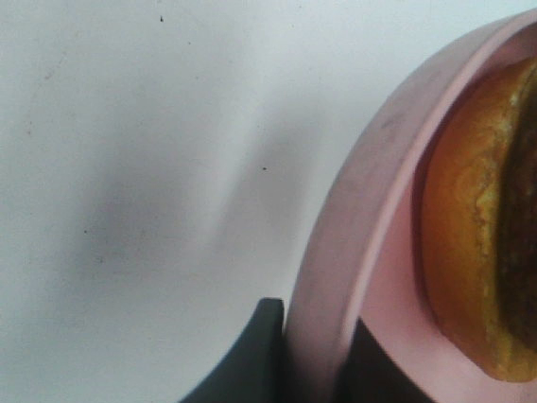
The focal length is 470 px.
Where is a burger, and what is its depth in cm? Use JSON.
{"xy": [513, 246], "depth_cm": 12.1}
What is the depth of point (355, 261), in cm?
8.3
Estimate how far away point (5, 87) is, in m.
0.17
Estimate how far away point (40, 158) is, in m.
0.18
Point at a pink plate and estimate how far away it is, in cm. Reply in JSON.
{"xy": [360, 264], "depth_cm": 8.2}
